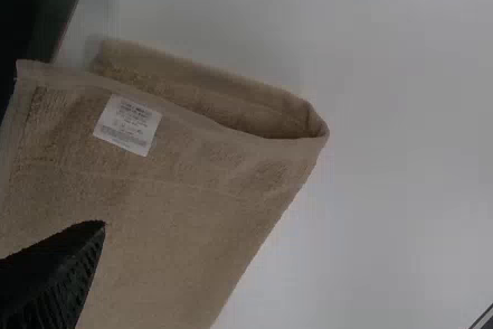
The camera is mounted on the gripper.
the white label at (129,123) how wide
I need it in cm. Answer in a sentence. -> To grasp the white label at (129,123), the gripper must open about 3.1 cm.
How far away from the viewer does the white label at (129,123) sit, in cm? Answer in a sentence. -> In this image, the depth of the white label at (129,123) is roughly 24.2 cm.
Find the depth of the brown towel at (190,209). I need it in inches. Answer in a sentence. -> The z-distance from the camera to the brown towel at (190,209) is 11.4 in.
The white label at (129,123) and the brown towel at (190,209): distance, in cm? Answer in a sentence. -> The Euclidean distance from the white label at (129,123) to the brown towel at (190,209) measures 8.0 cm.
